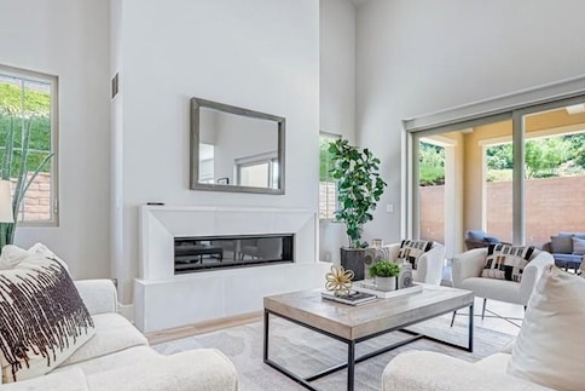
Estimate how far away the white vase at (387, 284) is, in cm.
253.5
